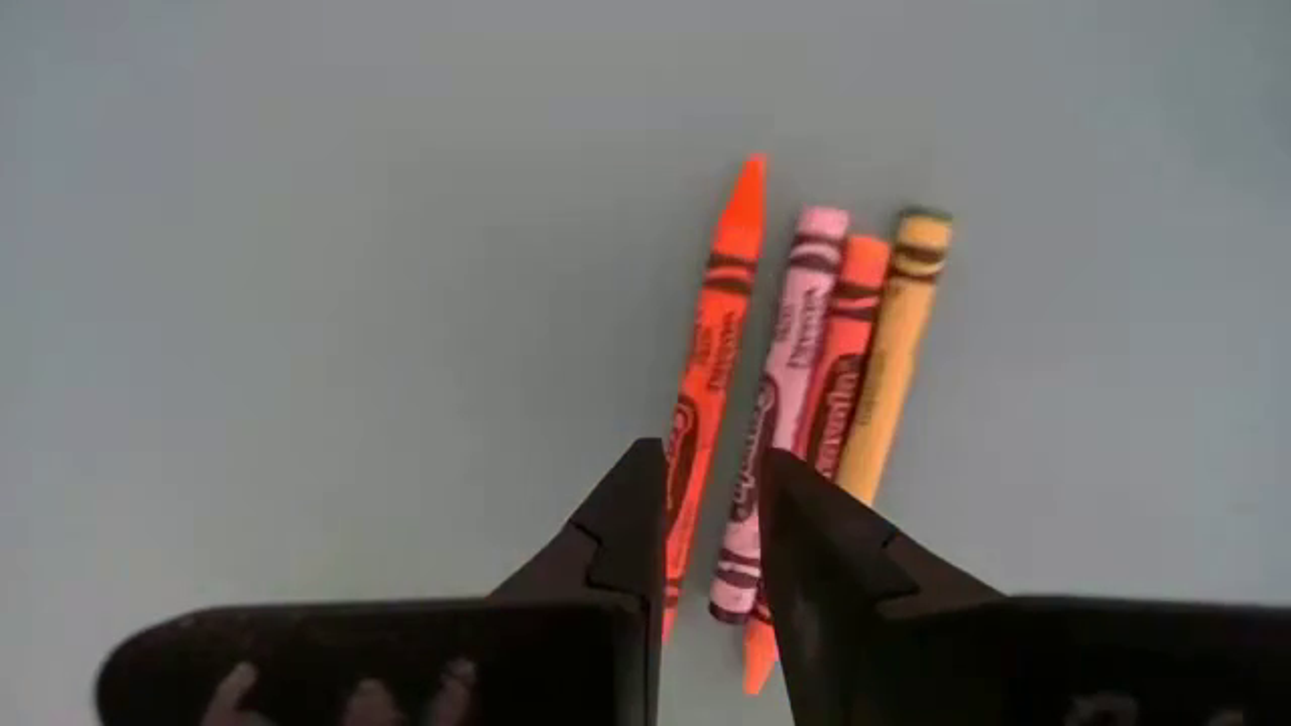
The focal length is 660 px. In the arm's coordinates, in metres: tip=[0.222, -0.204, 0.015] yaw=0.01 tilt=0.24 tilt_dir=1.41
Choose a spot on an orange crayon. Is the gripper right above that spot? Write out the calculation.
Orange crayon: pixel (694, 436)
Spot straight below the gripper: (709, 460)
Error right in the picture ≈ -0.003 m
Error up in the picture ≈ 0.004 m
Picture right, in the arm's axes = (cos(yaw), sin(yaw)) = (cos(0.01), sin(0.01)) = (1.000, 0.010)
Picture up, in the arm's axes = (-sin(yaw), cos(yaw)) = (-0.010, 1.000)
Move = error right × picture right + error up × picture up = -0.003 × (1.000, 0.010) + 0.004 × (-0.010, 1.000) = (-0.003, 0.004) m
New position = tip + move = (0.222, -0.204) + (-0.003, 0.004) = (0.219, -0.200) m
Distance to move = √((-0.003)² + 0.004²) = 0.005 m
Lined up (within 0.02 m)? 0.005 < 0.02, so yes
